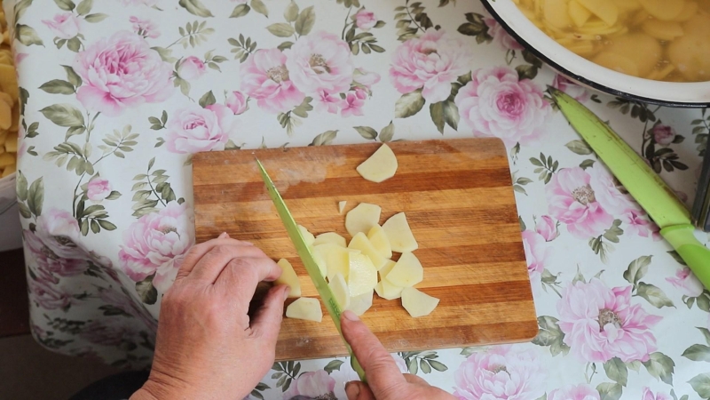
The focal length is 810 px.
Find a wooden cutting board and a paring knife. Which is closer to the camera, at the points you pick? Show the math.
Wooden cutting board: at (437, 221), depth ≈ 73.0 cm
Paring knife: at (308, 262), depth ≈ 66.1 cm
Depths: 66.1 < 73.0
Closer to the camera: paring knife
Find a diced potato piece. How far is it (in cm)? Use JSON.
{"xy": [379, 165], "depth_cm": 73.2}
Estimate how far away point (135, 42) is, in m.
0.751
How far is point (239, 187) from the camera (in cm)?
71.9
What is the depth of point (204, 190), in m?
0.714
